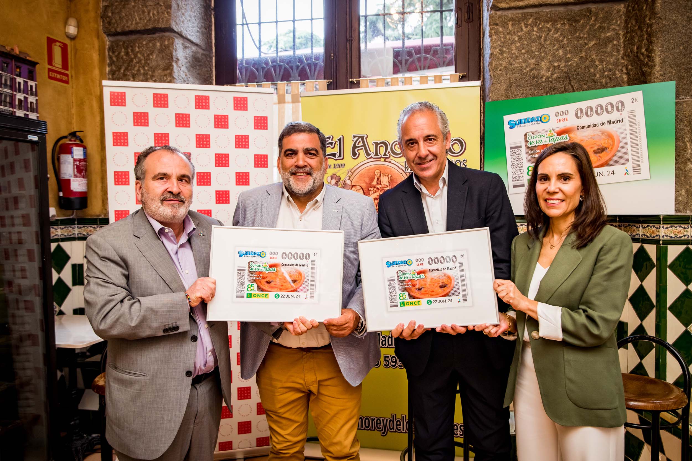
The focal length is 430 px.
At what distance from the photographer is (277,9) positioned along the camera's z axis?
3980mm

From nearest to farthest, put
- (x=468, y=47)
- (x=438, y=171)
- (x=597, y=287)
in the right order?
1. (x=597, y=287)
2. (x=438, y=171)
3. (x=468, y=47)

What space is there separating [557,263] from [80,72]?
4.00 m

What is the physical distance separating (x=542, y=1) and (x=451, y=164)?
1871 millimetres

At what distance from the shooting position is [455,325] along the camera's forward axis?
1.84 metres

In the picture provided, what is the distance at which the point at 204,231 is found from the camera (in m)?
2.04

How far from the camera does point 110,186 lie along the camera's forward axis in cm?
293

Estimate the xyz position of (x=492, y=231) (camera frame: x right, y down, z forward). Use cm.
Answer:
(69, 1, 201)

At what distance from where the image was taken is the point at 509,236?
203 centimetres

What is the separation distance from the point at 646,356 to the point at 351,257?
2.01m

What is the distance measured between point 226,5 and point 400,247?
3343mm

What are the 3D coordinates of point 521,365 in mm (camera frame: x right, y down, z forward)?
(760, 585, 1856)

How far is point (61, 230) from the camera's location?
359 cm

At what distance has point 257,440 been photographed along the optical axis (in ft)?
10.5

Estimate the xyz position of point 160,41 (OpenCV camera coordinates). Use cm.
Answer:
(-154, -158, 357)

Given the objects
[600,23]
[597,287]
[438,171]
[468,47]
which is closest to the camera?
[597,287]

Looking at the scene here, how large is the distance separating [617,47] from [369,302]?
272 cm

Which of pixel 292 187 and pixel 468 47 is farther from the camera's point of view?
pixel 468 47

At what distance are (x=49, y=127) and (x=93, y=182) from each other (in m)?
0.54

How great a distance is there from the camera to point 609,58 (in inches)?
121

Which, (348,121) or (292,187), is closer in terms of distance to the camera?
(292,187)

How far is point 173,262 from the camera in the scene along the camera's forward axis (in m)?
1.88
